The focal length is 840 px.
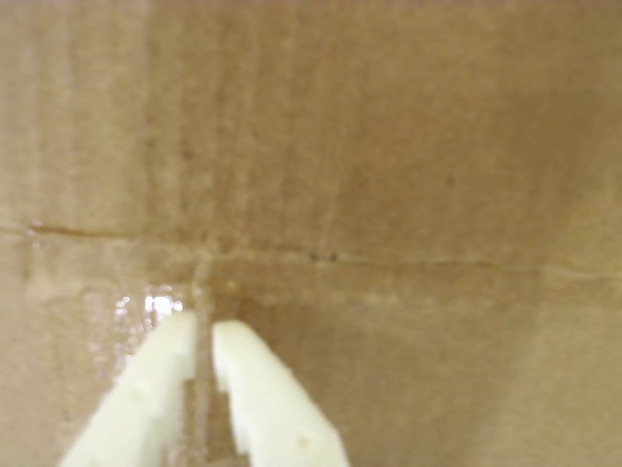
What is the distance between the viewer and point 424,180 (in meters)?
0.09

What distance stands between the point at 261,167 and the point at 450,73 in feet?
0.08

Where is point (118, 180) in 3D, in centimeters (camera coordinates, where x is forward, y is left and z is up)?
(8.9, 2.1, 0.6)

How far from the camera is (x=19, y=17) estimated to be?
83 mm

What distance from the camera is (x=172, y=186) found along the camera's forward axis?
0.09 metres

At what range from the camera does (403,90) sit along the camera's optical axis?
9.0 cm

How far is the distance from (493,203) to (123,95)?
1.75 inches

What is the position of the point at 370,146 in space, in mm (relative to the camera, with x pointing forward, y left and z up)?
(92, -7, 10)

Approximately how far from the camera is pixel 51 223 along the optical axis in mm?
90

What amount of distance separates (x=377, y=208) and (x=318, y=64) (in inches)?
0.72

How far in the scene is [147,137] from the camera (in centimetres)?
8.8

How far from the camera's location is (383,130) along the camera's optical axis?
0.301 feet

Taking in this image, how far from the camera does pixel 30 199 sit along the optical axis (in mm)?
88

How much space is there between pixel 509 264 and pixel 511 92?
2.1cm

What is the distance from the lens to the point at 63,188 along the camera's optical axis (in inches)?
3.47

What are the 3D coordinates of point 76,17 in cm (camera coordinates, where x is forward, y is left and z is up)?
(8.4, 2.4, 2.2)
